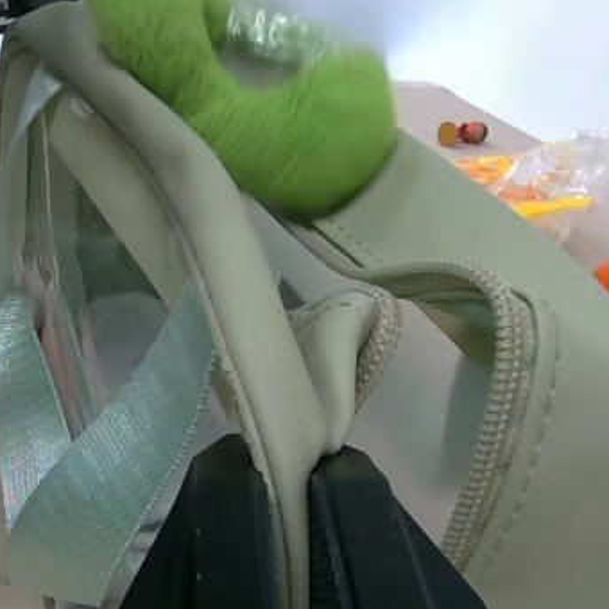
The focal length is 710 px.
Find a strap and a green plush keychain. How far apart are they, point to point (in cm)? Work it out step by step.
Strap: pixel (81, 497), depth ≈ 13.5 cm
Green plush keychain: pixel (301, 142), depth ≈ 13.6 cm
Offset in the image plane ≈ 8.0 cm
Depth offset = 13.6 − 13.5 = 0.1 cm
Distance = √(offset in the image plane² + depth offset²) = √(8.0² + 0.1²) = 8.0 cm
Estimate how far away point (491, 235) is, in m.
0.122
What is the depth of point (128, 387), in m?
0.126
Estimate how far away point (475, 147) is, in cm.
69.8
